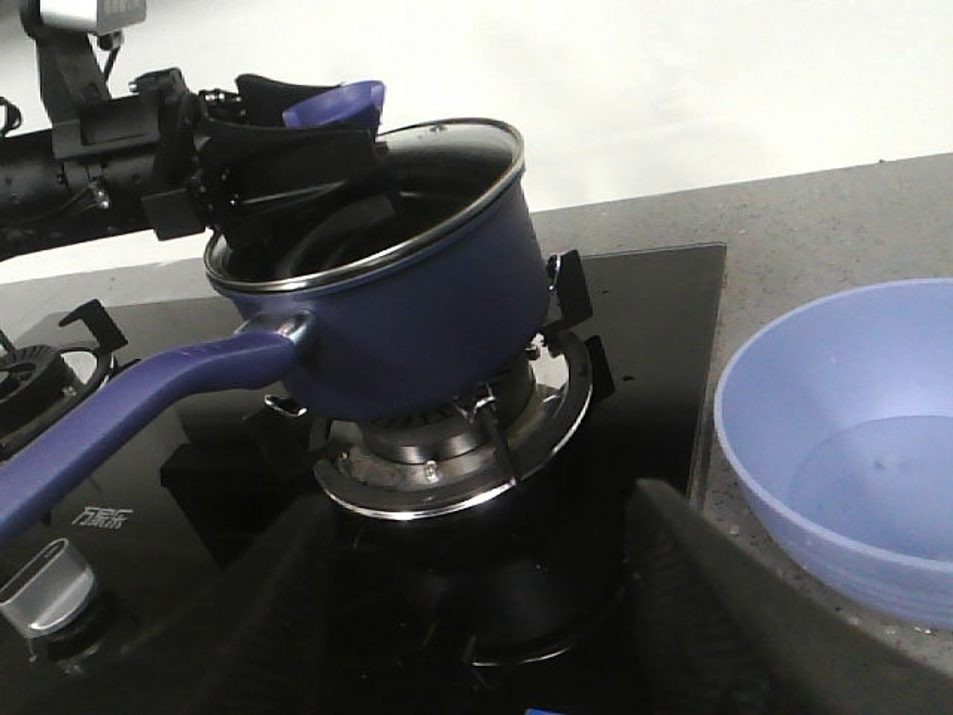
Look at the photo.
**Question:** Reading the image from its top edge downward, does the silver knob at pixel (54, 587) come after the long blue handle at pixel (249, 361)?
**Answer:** yes

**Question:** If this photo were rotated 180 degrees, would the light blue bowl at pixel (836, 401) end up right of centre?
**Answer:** no

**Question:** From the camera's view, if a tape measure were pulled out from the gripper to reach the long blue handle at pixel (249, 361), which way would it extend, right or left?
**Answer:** left

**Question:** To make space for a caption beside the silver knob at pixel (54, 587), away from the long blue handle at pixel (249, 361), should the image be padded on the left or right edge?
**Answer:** left

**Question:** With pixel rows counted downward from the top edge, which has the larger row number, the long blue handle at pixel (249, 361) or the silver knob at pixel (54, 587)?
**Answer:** the silver knob

